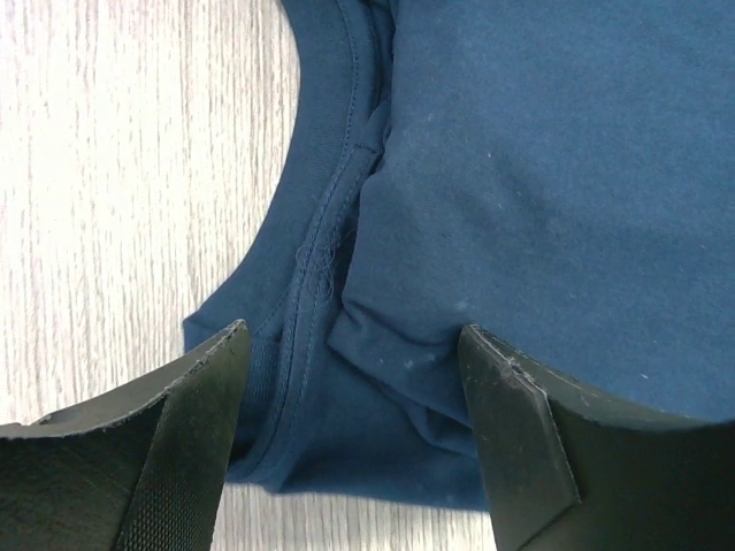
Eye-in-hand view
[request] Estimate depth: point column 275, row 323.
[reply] roughly 160 mm
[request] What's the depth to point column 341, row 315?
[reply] roughly 153 mm
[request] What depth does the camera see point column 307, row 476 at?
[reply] roughly 156 mm
